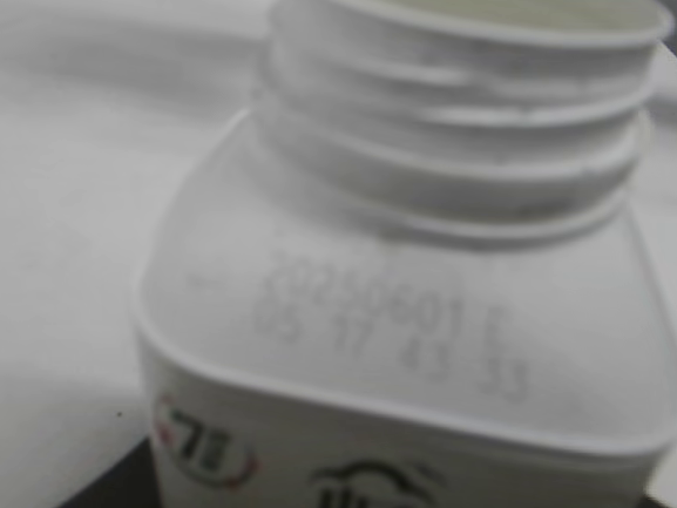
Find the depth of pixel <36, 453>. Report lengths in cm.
Roughly 14.1 cm from the viewpoint.
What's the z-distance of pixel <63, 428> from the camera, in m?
About 0.147 m.
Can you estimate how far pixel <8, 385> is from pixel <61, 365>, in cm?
~1.3 cm
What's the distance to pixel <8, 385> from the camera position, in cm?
About 15.2 cm.
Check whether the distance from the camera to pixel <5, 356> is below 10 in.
yes
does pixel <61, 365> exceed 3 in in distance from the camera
yes
